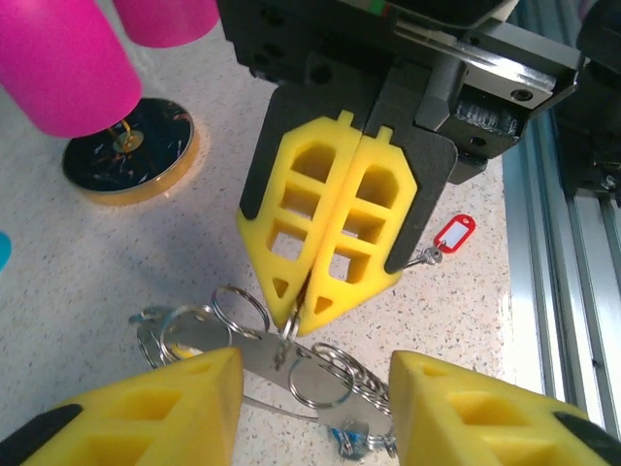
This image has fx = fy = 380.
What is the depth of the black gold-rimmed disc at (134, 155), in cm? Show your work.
True size: about 14.4 cm
Endpoints: (77, 188), (193, 122)
Size in pixels = sqrt((193 - 77)^2 + (188 - 122)^2) = 133 px
Distance = focal length * true size / size in pixels = 380 * 14.4 / 133 = 41.1 cm
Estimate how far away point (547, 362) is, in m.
0.289
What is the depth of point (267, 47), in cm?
11.5
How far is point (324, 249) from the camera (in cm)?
10.8
